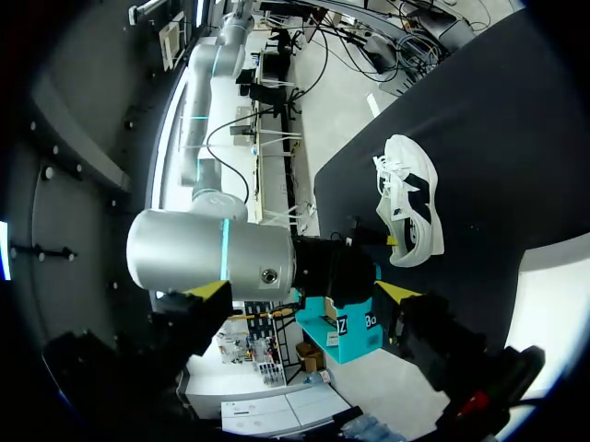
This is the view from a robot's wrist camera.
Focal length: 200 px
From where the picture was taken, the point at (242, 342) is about 112 inches away.
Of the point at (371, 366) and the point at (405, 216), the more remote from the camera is the point at (371, 366).
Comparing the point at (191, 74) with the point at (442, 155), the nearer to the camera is the point at (442, 155).
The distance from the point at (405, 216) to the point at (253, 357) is 143 inches.
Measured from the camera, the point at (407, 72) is 30 inches away.
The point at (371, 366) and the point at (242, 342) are 91 inches apart.
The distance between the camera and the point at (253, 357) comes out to 107 inches.
